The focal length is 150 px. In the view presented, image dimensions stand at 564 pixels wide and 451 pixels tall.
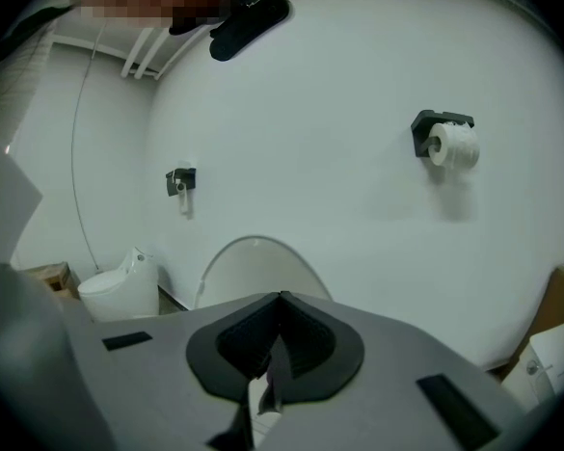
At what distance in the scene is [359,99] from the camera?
0.34 meters

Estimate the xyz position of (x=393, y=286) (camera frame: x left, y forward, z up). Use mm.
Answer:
(-347, 371, -192)

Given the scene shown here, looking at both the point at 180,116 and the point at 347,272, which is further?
the point at 180,116

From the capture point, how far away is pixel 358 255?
412 mm

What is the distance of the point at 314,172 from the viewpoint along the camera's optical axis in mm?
437

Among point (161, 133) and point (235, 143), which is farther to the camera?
point (161, 133)

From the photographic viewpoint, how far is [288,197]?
1.592ft

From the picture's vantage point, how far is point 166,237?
0.95 m

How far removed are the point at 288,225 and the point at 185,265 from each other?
31.92 inches

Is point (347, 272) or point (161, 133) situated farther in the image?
point (161, 133)

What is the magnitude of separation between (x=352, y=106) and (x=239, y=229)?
61.1 cm

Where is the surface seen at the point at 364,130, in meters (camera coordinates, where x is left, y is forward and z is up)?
(-0.247, 0.350, 0.280)

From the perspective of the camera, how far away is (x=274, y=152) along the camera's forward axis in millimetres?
485

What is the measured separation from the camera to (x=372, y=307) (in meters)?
0.41

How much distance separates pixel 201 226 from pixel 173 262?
552mm

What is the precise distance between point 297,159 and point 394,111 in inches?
13.66

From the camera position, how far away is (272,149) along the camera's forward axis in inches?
19.14
